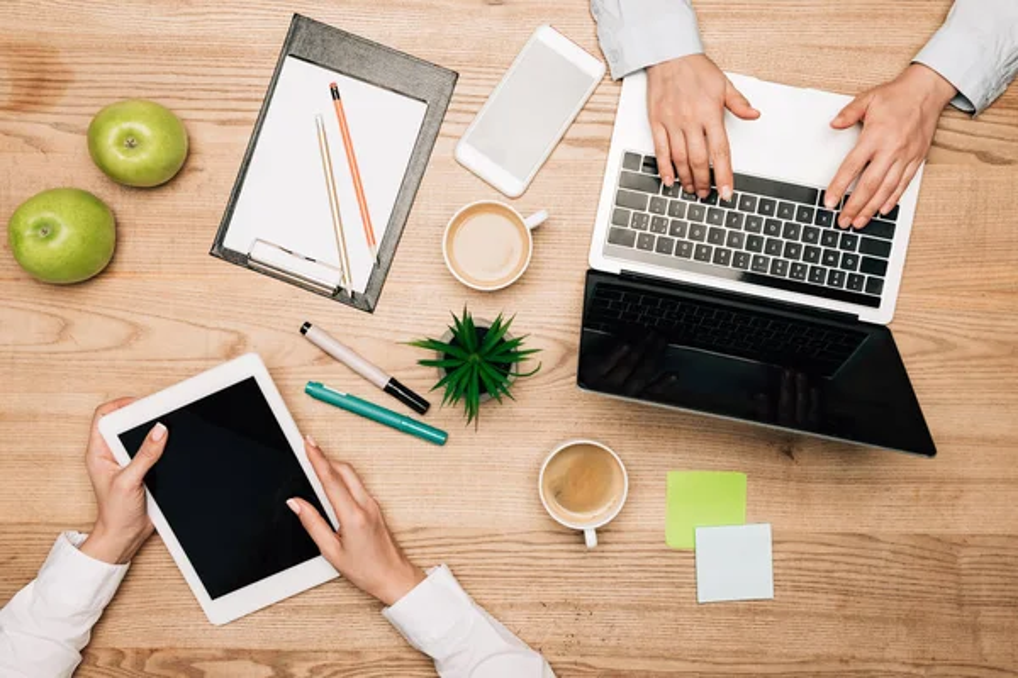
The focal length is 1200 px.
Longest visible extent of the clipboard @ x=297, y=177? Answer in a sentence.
I'd put the clipboard @ x=297, y=177 at 0.26m.
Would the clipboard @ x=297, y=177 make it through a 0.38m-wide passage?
Yes
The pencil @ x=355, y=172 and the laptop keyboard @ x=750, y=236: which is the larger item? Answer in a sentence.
It's the laptop keyboard.
